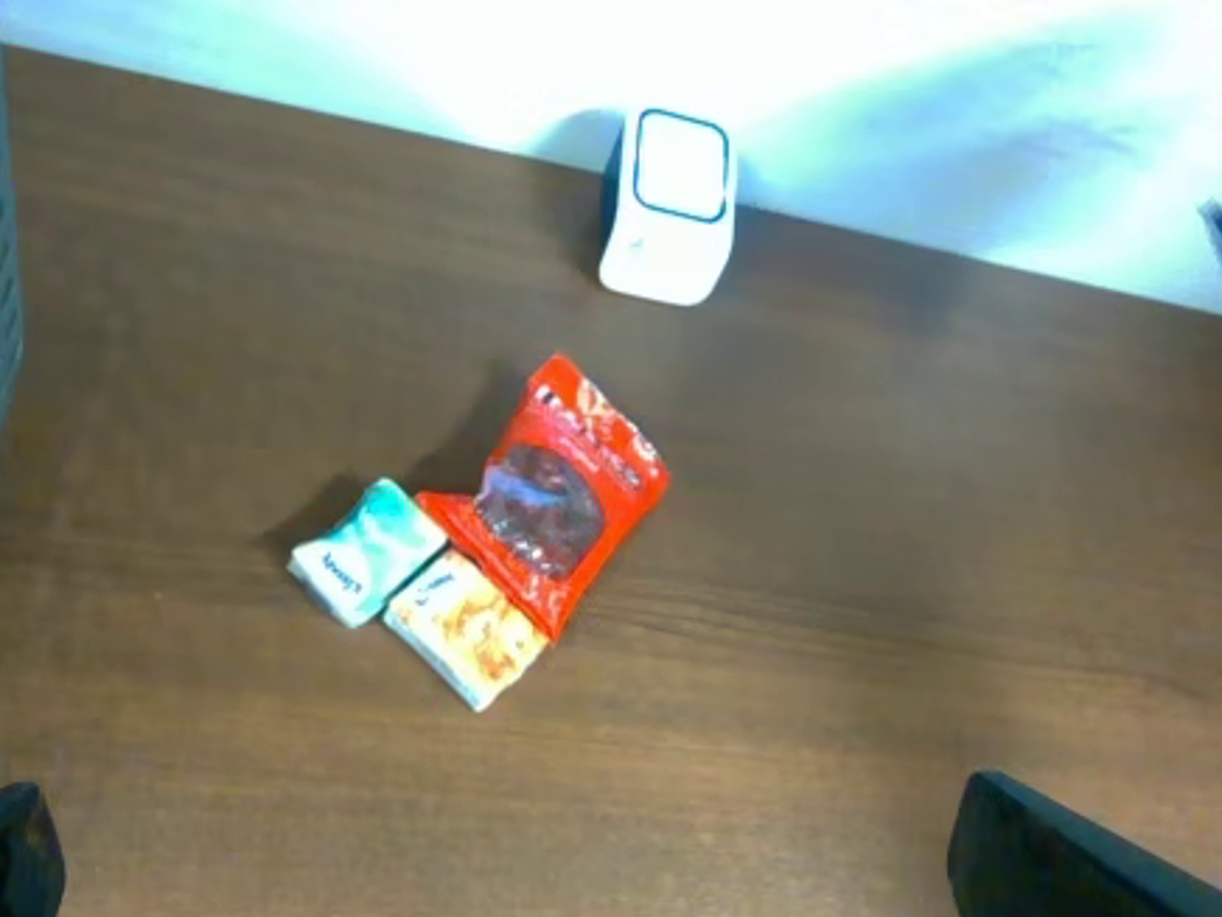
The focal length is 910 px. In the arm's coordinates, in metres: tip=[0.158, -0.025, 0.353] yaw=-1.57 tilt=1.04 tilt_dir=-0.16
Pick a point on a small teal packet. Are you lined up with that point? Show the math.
Small teal packet: pixel (362, 559)
Spot straight below the gripper: below the picture
Error right in the picture ≈ 0.009 m
Error up in the picture ≈ 0.212 m
Picture right, in the arm's axes = (cos(yaw), sin(yaw)) = (cos(-1.57), sin(-1.57)) = (0.001, -1.000)
Picture up, in the arm's axes = (-sin(yaw), cos(yaw)) = (1.000, 0.001)
Move = error right × picture right + error up × picture up = 0.009 × (0.001, -1.000) + 0.212 × (1.000, 0.001) = (0.212, -0.009) m
Target = tip + move = (0.158, -0.025) + (0.212, -0.009) = (0.370, -0.034) m
Distance to move = √(0.212² + (-0.009)²) = 0.212 m
Lined up (within 0.02 m)? 0.212 ≥ 0.02, so no
